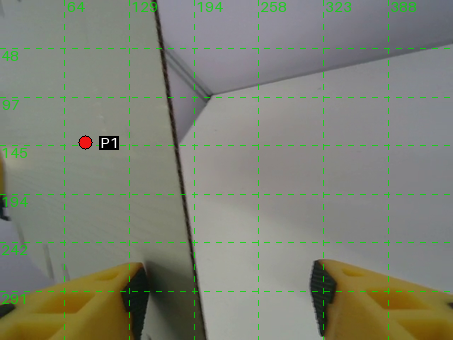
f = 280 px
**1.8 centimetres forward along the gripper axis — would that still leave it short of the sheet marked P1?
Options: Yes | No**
Yes

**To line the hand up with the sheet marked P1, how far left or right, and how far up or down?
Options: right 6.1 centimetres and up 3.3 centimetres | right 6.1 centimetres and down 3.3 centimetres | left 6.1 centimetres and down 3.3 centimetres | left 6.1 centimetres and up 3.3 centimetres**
left 6.1 centimetres and up 3.3 centimetres

